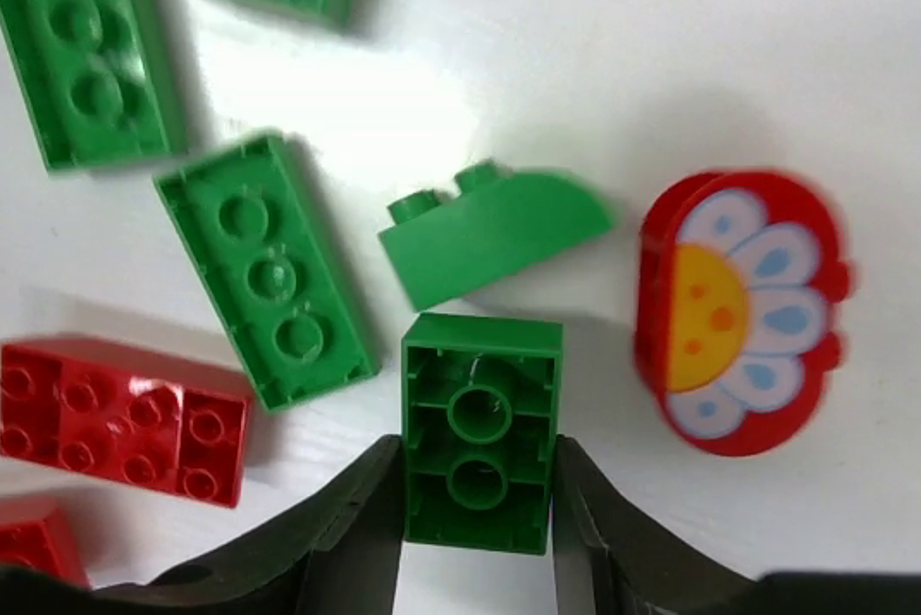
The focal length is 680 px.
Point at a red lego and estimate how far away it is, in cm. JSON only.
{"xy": [123, 414], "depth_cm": 16.8}
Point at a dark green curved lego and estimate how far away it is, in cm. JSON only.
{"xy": [510, 221], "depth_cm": 14.2}
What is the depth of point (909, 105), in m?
0.161
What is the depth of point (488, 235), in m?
0.143
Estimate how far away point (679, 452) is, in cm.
18.7
